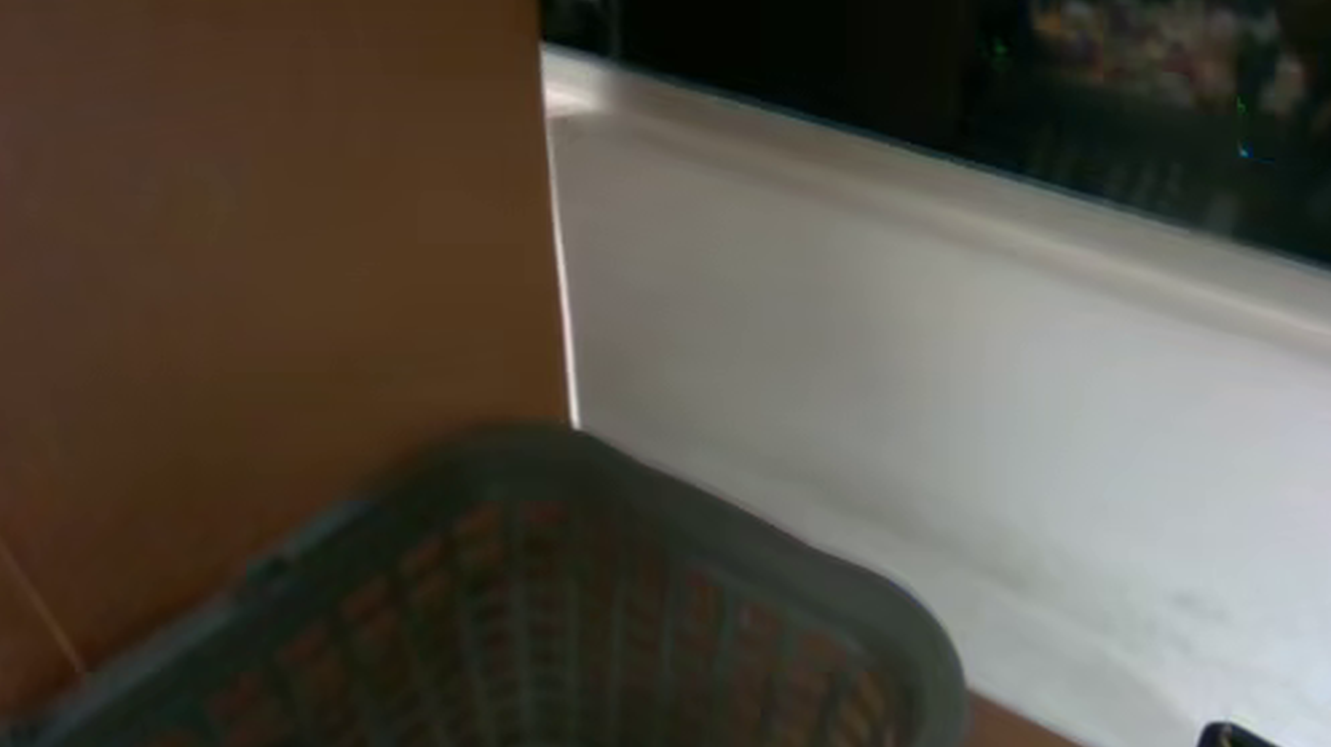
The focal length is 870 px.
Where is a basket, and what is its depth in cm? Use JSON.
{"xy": [614, 700], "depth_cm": 55.6}
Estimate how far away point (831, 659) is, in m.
0.44
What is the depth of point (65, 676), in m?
0.40
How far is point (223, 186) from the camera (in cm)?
38.7
